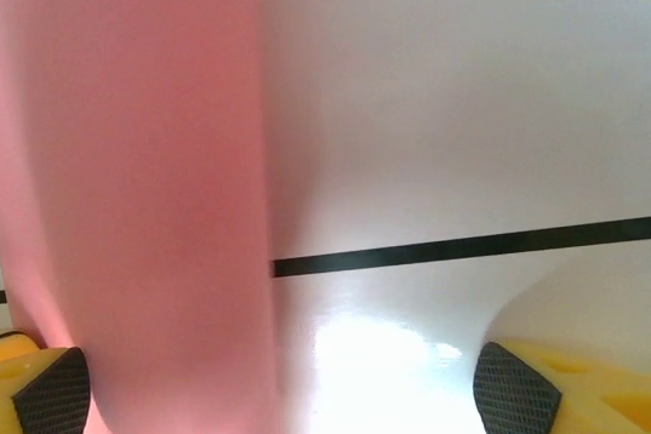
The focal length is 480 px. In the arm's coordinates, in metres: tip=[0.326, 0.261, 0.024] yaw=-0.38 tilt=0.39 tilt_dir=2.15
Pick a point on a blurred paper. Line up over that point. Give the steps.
Blurred paper: pixel (127, 201)
Going straight down, the gripper lands at: (301, 335)
Error right in the image ≈ -0.040 m
Error up in the image ≈ 0.028 m
Image right, in the arm's axes = (cos(yaw), sin(yaw)) = (cos(-0.38), sin(-0.38)) = (0.929, -0.371)
Image up, in the arm's axes = (-sin(yaw), cos(yaw)) = (0.371, 0.929)
Move = error right · image right + error up · image up = -0.040 · (0.929, -0.371) + 0.028 · (0.371, 0.929) = (-0.027, 0.041) m
Target = tip + move = (0.326, 0.261) + (-0.027, 0.041) = (0.299, 0.302) m
Distance to move = √((-0.027)² + 0.041²) = 0.049 m
Lined up already (within 0.02 m)? 0.049 ≥ 0.02, so no
